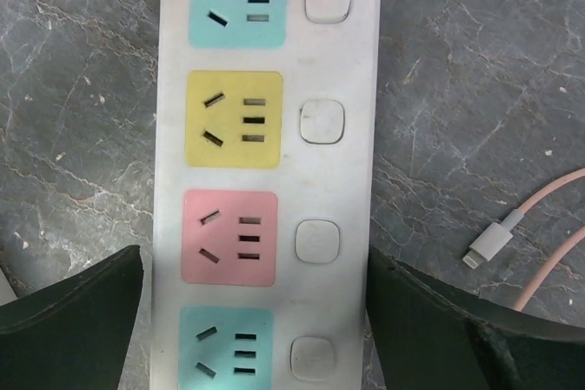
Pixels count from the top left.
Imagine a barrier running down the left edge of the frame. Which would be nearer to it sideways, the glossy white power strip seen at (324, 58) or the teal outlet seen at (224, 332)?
The teal outlet
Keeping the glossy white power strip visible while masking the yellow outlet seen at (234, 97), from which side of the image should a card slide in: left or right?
Left
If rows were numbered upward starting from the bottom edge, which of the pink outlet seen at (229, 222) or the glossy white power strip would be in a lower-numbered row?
The pink outlet
